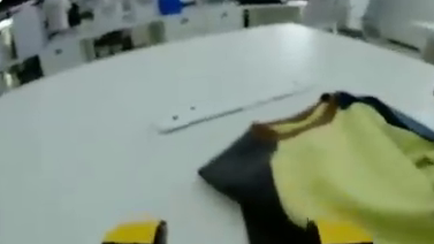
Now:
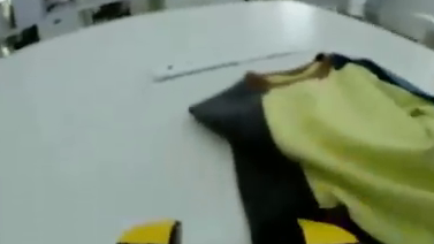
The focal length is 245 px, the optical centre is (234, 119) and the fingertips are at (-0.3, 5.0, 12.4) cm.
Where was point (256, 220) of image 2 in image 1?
out of view
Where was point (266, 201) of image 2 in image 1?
out of view
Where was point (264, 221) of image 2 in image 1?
out of view
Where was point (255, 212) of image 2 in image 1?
out of view
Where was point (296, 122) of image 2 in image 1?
[304, 183]
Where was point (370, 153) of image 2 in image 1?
[378, 217]
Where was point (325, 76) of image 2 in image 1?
[331, 120]
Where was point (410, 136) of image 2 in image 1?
[417, 194]
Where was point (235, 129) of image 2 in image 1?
[245, 192]
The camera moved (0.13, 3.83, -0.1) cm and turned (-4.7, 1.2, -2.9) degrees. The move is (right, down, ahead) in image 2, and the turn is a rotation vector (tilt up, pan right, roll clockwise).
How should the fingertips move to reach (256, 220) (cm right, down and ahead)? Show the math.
Same point in image 1: out of view, so can't triangulate
Depth ≈ 13.8 cm
Right of the camera ≈ 1.3 cm
Down from the camera ≈ 6.0 cm
From the fingertips = (right, down, depth) - fingertips = (1.3, 6.0, 13.8) - (-0.3, 5.0, 12.4) = (1.6, 1.0, 1.4) cm
If I closed now, would that point be between the fingertips? maybe
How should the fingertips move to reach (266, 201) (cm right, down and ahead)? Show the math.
Same point in image 1: out of view, so can't triangulate
Depth ≈ 14.7 cm
Right of the camera ≈ 2.0 cm
Down from the camera ≈ 5.2 cm
From the fingertips = (right, down, depth) - fingertips = (2.0, 5.2, 14.7) - (-0.3, 5.0, 12.4) = (2.3, 0.2, 2.3) cm
If I closed now, would that point be between the fingertips? no
